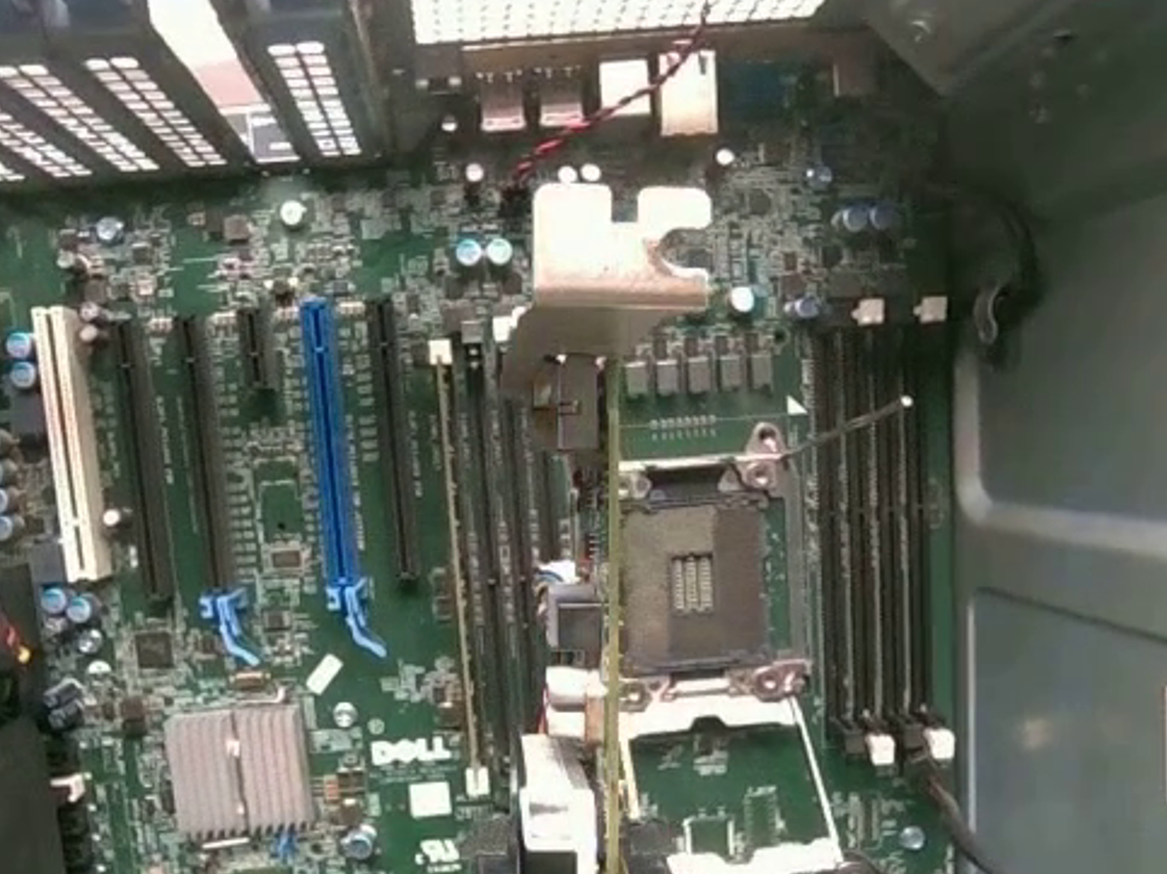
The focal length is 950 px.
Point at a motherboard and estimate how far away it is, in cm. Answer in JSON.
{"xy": [315, 558], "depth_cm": 31.5}
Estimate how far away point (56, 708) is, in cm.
30.9
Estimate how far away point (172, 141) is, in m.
0.264
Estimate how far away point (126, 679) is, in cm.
31.7
